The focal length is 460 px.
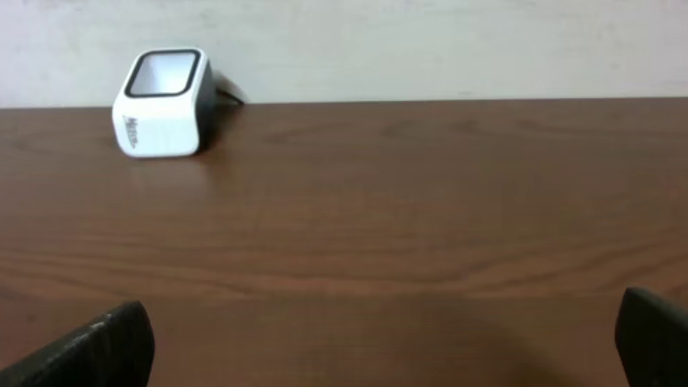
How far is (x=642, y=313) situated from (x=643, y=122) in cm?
54.5

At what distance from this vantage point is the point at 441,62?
0.58m

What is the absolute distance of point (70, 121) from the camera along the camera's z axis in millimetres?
618

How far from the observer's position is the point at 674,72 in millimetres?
563

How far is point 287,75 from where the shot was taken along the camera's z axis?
1.980ft

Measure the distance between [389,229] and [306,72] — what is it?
29.9 centimetres

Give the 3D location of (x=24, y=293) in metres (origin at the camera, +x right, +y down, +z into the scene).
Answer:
(-0.237, 0.074, 0.357)

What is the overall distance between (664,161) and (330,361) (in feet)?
1.32

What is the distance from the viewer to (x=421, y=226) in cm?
38.7

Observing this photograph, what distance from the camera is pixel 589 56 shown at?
0.56 m

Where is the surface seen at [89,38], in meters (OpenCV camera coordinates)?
(-0.326, -0.200, 0.595)

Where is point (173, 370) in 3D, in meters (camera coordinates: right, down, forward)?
(-0.104, 0.108, 0.290)

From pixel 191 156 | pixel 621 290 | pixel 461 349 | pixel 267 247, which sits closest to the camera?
pixel 461 349

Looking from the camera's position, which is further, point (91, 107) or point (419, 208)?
point (91, 107)

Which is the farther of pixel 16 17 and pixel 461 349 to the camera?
pixel 16 17

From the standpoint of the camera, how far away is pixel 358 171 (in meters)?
0.47

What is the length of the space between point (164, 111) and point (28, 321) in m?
0.23

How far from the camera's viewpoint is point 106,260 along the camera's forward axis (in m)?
0.38

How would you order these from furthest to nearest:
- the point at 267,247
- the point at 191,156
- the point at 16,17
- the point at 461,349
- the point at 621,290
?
the point at 16,17 → the point at 191,156 → the point at 267,247 → the point at 621,290 → the point at 461,349

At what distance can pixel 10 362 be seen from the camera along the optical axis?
306 millimetres

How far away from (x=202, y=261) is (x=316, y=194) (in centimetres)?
12.1

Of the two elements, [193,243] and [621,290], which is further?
[193,243]

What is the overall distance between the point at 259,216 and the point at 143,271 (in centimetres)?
10.1
